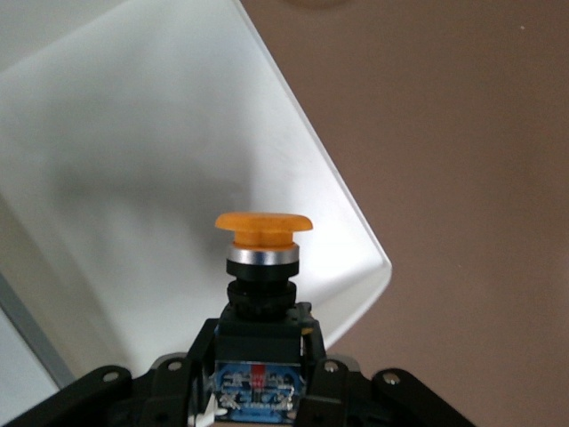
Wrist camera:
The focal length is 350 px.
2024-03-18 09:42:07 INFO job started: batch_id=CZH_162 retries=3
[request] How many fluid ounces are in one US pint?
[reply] 16 fluid ounces
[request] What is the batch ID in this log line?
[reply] CZH_162
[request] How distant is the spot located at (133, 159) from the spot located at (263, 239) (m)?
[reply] roughly 0.158 metres
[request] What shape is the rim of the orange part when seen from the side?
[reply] It looks like a flat, wide disc with rounded edges.
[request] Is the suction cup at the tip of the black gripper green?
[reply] No, the cup at the tip of the gripper is orange.
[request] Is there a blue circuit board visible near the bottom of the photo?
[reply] Yes, a blue circuit board is visible near the bottom.
